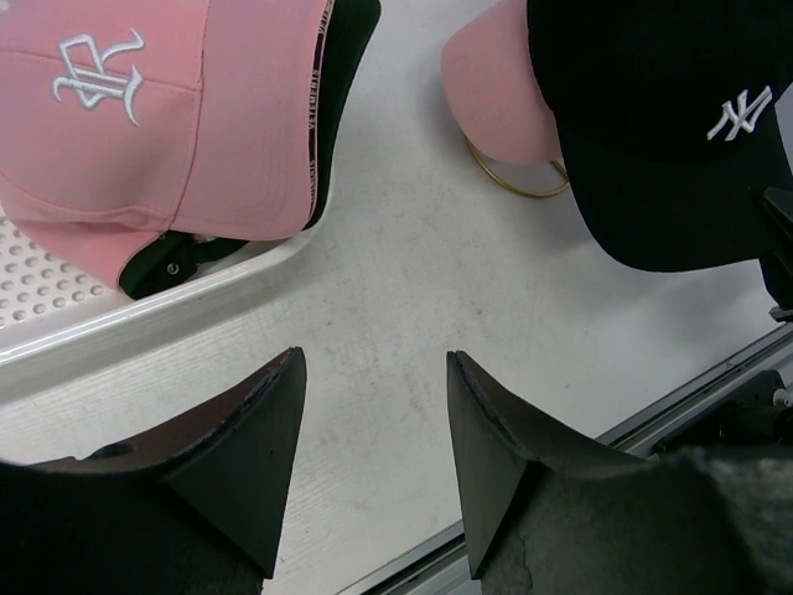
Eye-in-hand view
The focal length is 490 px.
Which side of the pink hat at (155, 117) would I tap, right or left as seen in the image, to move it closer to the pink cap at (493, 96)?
Left.
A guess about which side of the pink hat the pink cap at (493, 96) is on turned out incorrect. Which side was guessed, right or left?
Left.
